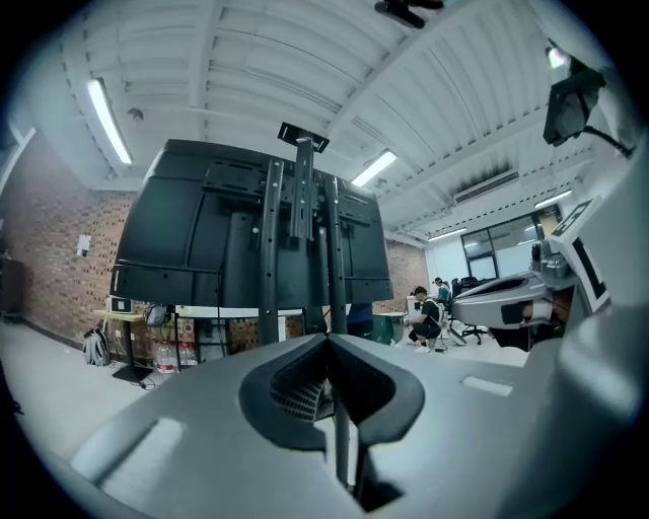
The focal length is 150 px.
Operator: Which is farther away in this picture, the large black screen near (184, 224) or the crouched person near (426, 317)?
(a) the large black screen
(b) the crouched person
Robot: b
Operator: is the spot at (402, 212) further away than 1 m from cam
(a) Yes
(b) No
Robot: a
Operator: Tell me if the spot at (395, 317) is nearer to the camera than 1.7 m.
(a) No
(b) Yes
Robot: a
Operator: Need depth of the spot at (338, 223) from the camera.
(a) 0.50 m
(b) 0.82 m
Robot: a
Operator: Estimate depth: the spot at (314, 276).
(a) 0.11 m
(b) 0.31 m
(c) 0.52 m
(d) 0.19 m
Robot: c
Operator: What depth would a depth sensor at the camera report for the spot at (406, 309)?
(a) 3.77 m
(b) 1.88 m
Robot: a
